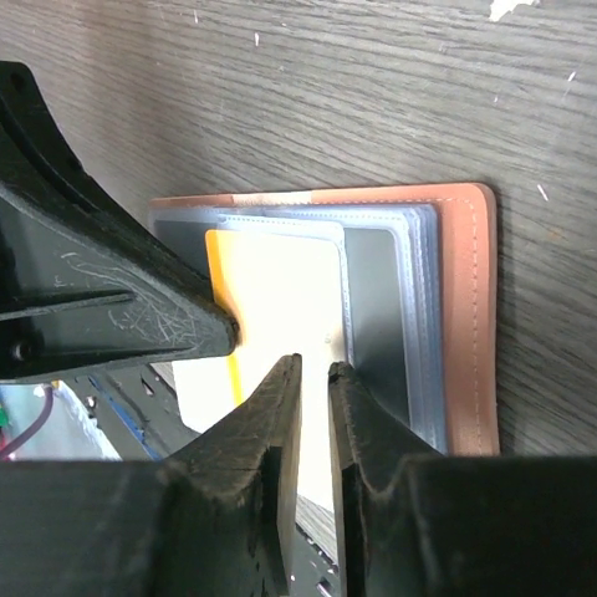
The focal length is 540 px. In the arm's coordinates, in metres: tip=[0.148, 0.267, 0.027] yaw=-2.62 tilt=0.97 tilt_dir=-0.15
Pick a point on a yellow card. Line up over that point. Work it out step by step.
Yellow card: at (274, 273)
Going straight down, the gripper lands at: (358, 353)
Offset right in the image: about -0.027 m
Offset up in the image: about 0.021 m
Image right, in the arm's axes = (cos(yaw), sin(yaw)) = (cos(-2.62), sin(-2.62)) = (-0.867, -0.498)
Image up, in the arm's axes = (-sin(yaw), cos(yaw)) = (0.498, -0.867)
Move = offset right * image right + offset up * image up = -0.027 * (-0.867, -0.498) + 0.021 * (0.498, -0.867) = (0.034, -0.005) m
Goal = tip + move = (0.148, 0.267) + (0.034, -0.005) = (0.182, 0.262) m
Distance to move = sqrt(0.034^2 + (-0.005)^2) = 0.034 m
Lined up before moving (within 0.02 m)? 0.034 >= 0.02, so no
